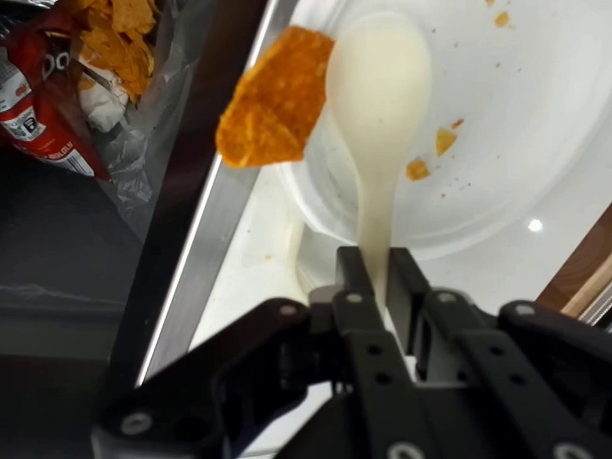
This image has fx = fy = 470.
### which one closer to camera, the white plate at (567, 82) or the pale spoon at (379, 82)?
the pale spoon

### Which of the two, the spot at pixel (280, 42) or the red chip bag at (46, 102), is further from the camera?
the red chip bag at (46, 102)

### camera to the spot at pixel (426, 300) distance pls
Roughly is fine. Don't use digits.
thirteen centimetres

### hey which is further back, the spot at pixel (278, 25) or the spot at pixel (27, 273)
the spot at pixel (27, 273)

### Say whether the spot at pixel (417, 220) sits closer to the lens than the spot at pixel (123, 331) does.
yes

